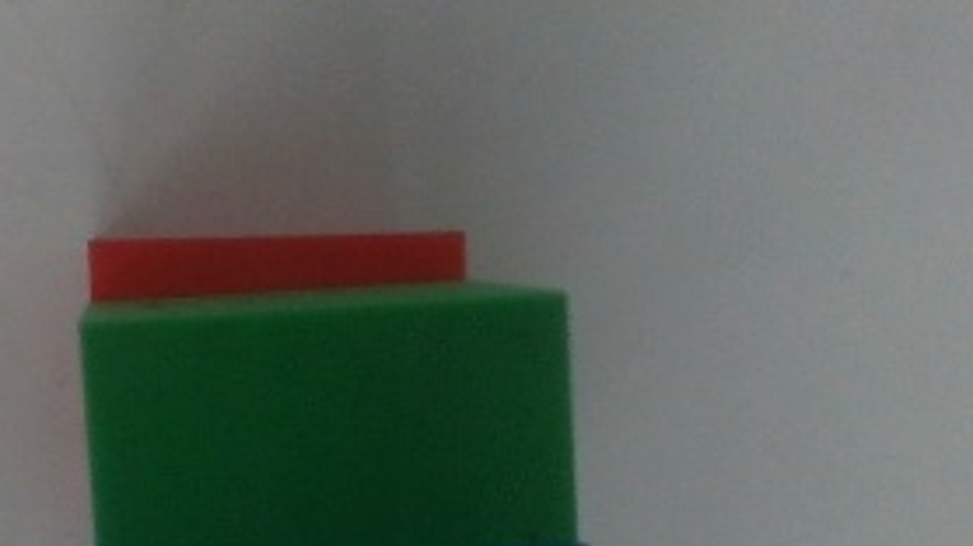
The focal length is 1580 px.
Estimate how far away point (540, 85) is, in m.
0.252
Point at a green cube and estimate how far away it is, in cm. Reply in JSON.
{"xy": [334, 421], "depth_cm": 16.0}
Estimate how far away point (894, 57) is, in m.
0.256
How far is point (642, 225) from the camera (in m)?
0.256
